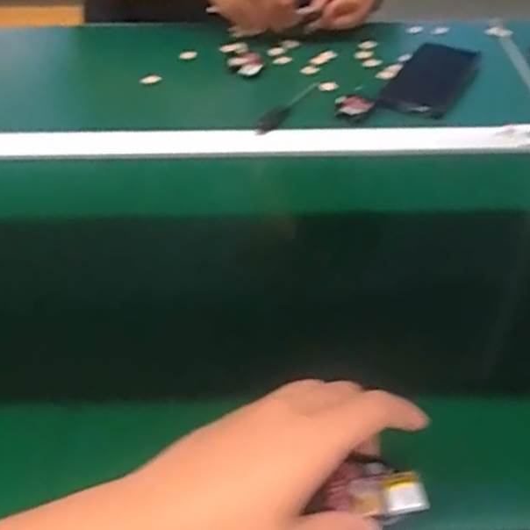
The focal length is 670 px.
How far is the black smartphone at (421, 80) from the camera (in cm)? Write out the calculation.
Edges: (376, 102), (479, 53)
Physical size across the line of sight ≈ 13.6 cm
Apparent size = √((479 − 376)² + (102 − 53)²) = 114 px
Distance from the camera = focal length × physical size ÷ apparent size = 670 × 13.6 ÷ 114 = 79.9 cm
